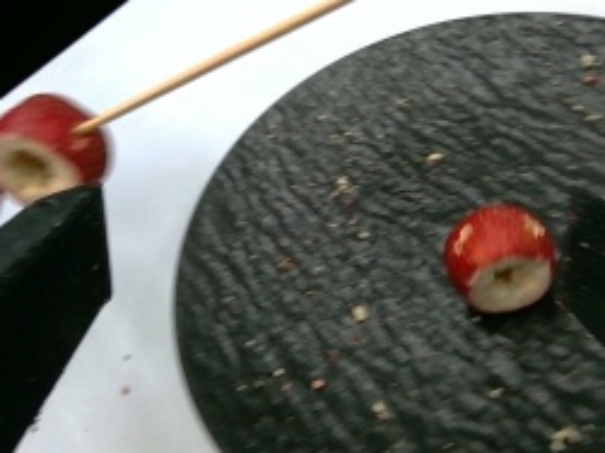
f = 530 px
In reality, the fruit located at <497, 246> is 2.9 centimetres wide.
